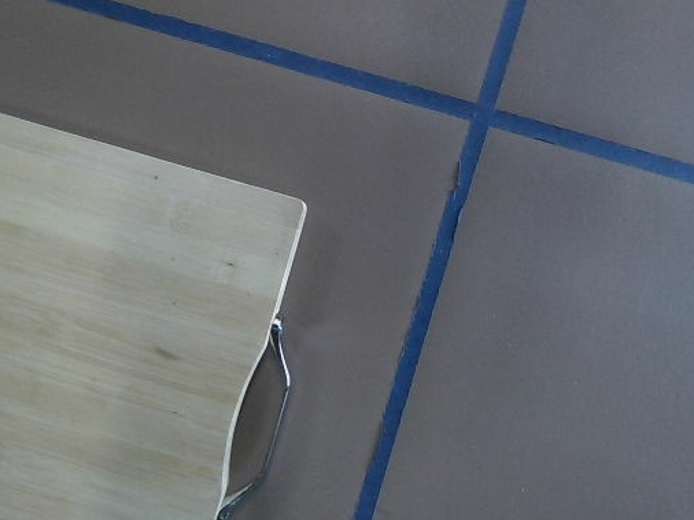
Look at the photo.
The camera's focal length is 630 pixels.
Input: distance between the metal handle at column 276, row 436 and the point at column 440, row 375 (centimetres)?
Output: 9.8
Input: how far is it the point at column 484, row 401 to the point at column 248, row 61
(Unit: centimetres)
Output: 23.3
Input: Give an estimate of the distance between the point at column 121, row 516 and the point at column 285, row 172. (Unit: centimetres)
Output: 21.0
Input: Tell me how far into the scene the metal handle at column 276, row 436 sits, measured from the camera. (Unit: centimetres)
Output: 35.6
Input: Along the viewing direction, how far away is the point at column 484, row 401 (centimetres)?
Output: 35.4
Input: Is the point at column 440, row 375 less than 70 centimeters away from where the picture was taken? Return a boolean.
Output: True
